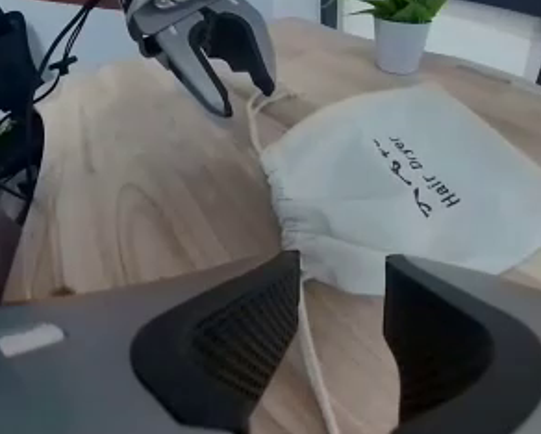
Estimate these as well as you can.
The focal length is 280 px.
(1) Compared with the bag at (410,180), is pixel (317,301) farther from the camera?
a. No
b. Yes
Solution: a
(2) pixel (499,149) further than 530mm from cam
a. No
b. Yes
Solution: a
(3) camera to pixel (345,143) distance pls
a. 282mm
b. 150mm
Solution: a
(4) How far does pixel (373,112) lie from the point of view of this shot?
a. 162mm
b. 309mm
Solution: b
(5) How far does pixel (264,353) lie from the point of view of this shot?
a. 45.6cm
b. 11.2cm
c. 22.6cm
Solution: b
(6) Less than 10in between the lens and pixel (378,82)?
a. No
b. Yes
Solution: a
